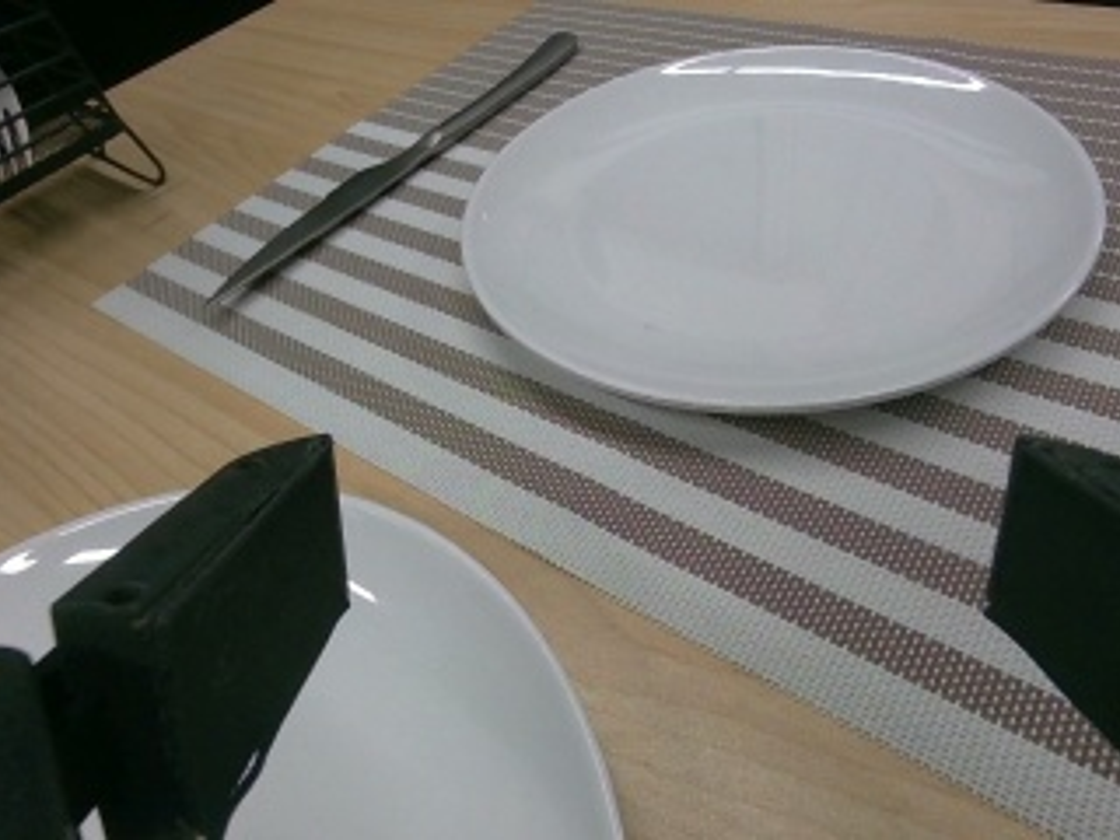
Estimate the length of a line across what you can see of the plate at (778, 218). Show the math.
True size ~ 19.4 cm
Edge pixels: (463, 229), (1104, 229)
Apparent size = 1104 - 463 = 641 px
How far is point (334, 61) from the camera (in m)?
0.42
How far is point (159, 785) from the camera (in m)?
0.06
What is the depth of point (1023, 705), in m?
0.15
